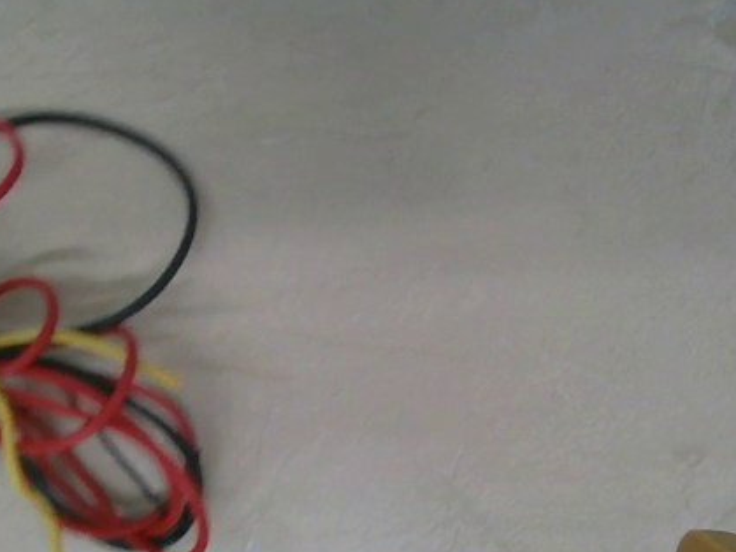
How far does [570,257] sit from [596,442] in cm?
5.5

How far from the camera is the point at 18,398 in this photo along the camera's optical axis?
185mm

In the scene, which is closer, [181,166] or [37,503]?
[37,503]

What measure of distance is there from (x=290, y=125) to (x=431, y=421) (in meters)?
0.097

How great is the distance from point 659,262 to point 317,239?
0.101 meters

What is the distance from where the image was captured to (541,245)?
0.683 feet

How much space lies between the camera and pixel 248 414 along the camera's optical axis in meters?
0.204

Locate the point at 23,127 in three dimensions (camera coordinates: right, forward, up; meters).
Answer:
(-0.105, 0.205, 0.045)

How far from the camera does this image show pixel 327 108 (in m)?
0.208

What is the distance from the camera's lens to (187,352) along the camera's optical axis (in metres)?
0.204

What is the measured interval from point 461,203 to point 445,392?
0.056 m

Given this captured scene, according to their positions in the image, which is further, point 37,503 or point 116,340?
point 116,340

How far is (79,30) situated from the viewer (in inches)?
8.11

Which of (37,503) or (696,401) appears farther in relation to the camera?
(696,401)

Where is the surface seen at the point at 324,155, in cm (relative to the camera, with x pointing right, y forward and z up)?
(-1.3, 20.7, 3.6)

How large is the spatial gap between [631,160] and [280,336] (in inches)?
4.53

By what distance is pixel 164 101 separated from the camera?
0.206 meters

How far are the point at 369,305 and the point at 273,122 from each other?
61 mm

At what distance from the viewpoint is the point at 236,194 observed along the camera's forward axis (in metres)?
0.206

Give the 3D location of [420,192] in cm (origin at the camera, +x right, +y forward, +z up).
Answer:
(1.5, 20.8, 2.4)

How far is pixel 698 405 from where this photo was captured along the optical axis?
208mm
